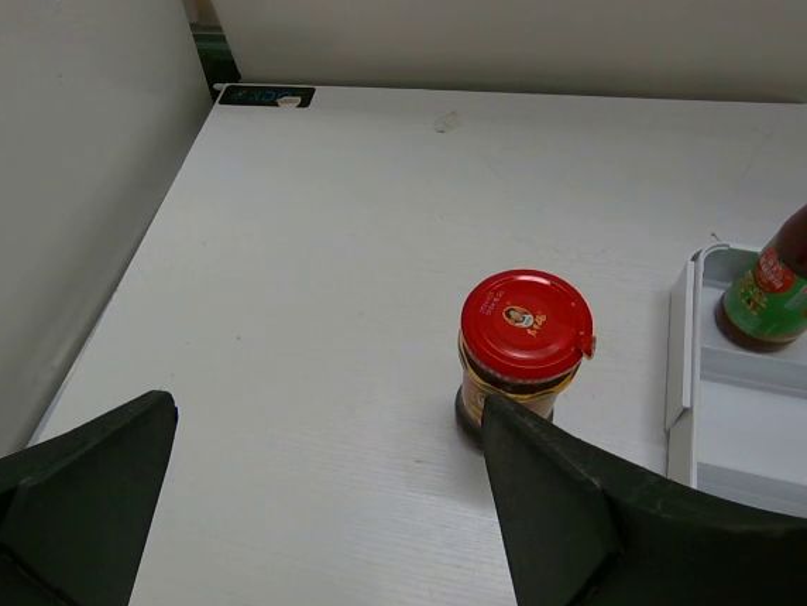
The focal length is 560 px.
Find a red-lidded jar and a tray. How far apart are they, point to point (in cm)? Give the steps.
Red-lidded jar: pixel (526, 336), depth ≈ 27.9 cm
Tray: pixel (737, 401), depth ≈ 37.3 cm
Gap across the image ≈ 18.0 cm
Depth gap = 37.3 - 27.9 = 9.4 cm
Total distance = √(gap across the image² + depth gap²) = √(18.0² + 9.4²) = 20.3 cm
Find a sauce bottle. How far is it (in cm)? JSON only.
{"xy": [761, 310], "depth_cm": 35.7}
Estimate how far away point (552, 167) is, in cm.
51.2
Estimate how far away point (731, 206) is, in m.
0.462
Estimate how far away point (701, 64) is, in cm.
52.2
